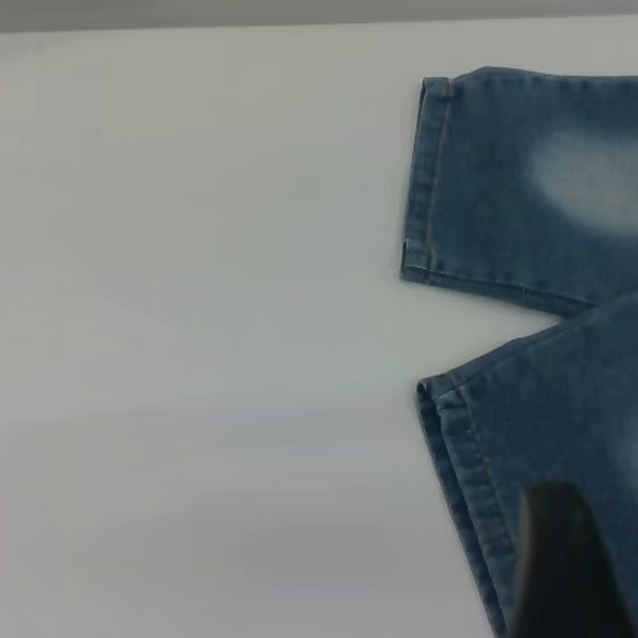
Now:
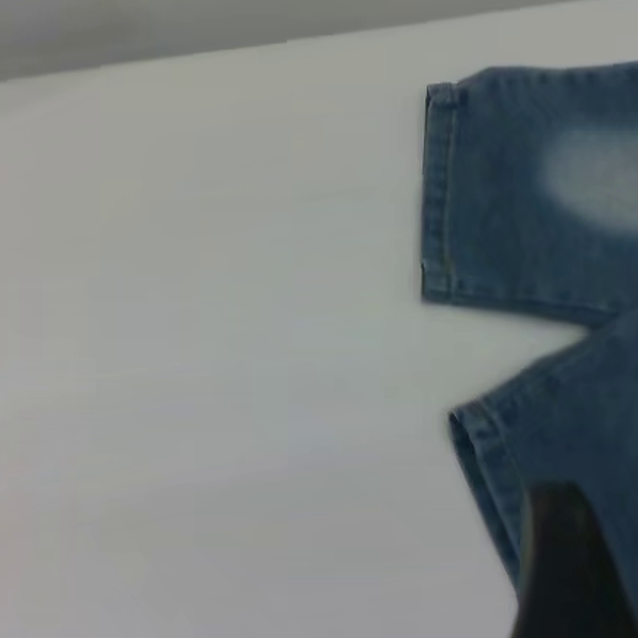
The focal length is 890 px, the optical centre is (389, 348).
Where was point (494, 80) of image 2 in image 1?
[489, 79]
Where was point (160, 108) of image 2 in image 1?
[160, 75]
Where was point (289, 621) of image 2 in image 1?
[237, 569]
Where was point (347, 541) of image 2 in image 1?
[304, 497]
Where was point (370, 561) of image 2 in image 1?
[326, 518]
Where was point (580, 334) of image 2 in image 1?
[555, 321]
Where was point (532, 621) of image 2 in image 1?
on the gripper
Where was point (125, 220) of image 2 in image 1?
[113, 174]
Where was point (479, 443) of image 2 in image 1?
[446, 415]
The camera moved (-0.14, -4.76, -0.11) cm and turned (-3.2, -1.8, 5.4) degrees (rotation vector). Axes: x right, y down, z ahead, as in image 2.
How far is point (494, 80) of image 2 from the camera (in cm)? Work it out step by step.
In image 1: (489, 79)
Lens distortion: small
Without the rotation = (489, 79) rotated by (3.2, 1.8, -5.4) degrees = (491, 13)
Parallax in y = 13 − 80 = -67 px
Pixels from centre = 13 − 348 = -335 px
Depth = (focal length × move down − pixels from centre × move ahead) ÷ parallax = (890 × (-4.76) − (-335) × (-0.11)) ÷ (-67) = (-4236.4 − 36.85) ÷ (-67) = -4273.25 ÷ (-67) = 63.8 cm
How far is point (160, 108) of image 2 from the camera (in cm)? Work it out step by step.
In image 1: (160, 75)
Lens distortion: small
Without the rotation = (160, 75) rotated by (3.2, 1.8, -5.4) degrees = (158, 44)
Parallax in y = 44 − 108 = -64 px
Pixels from centre = 44 − 348 = -304 px
Depth = (focal length × move down − pixels from centre × move ahead) ÷ parallax = (890 × (-4.76) − (-304) × (-0.11)) ÷ (-64) = (-4236.4 − 33.44) ÷ (-64) = -4269.84 ÷ (-64) = 66.7 cm
